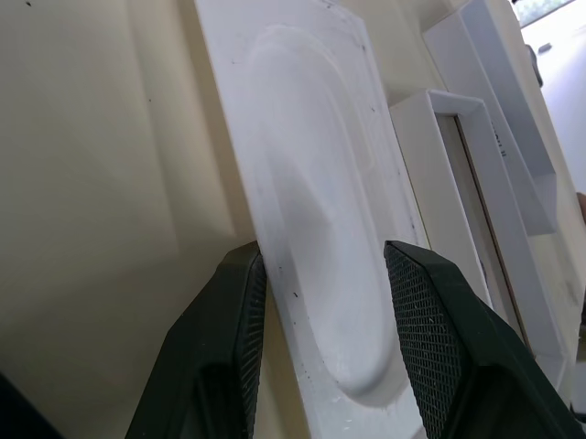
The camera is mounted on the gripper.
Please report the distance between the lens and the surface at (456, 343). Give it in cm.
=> 6.2
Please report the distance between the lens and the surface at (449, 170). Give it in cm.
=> 17.7
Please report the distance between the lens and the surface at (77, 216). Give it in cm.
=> 7.9
